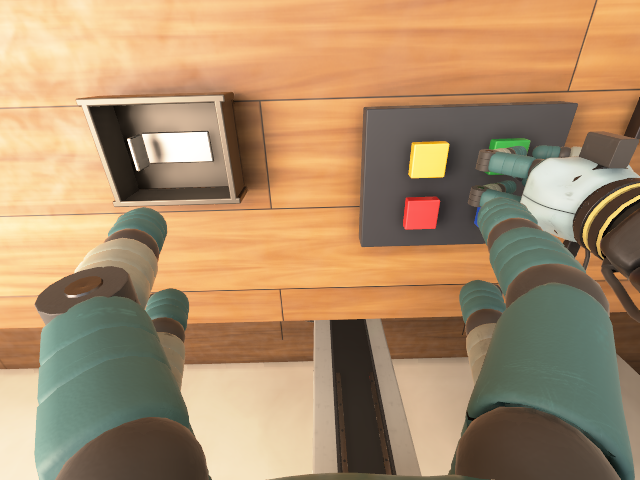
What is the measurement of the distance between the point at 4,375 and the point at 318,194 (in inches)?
84.70

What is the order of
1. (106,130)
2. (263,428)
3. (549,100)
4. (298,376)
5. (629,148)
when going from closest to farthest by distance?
(629,148) → (106,130) → (549,100) → (263,428) → (298,376)

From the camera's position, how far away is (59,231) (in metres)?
0.457

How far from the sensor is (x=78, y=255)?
477 millimetres

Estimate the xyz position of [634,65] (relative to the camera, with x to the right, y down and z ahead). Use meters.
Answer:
(0.364, -0.202, 0.364)

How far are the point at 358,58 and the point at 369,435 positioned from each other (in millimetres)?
699

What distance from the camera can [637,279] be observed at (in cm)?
17.9

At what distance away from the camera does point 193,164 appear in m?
0.405

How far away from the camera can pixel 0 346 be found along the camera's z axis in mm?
1578

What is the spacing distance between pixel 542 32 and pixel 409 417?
1439mm

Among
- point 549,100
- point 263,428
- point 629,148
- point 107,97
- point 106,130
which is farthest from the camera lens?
point 263,428

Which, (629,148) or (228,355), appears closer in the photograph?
(629,148)

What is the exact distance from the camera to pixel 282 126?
39.2 centimetres

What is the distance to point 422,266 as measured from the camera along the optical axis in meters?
0.492

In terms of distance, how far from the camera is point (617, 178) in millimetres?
228

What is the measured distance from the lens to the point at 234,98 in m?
0.376

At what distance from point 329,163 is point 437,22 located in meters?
0.192

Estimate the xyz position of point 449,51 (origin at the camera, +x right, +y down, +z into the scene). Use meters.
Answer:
(0.146, -0.213, 0.355)

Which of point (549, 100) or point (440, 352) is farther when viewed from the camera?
point (440, 352)

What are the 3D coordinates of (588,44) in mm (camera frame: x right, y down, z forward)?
(302, -220, 353)

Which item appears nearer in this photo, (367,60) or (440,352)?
(367,60)

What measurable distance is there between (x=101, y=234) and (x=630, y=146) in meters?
0.594

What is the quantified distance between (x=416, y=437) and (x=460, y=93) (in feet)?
4.492
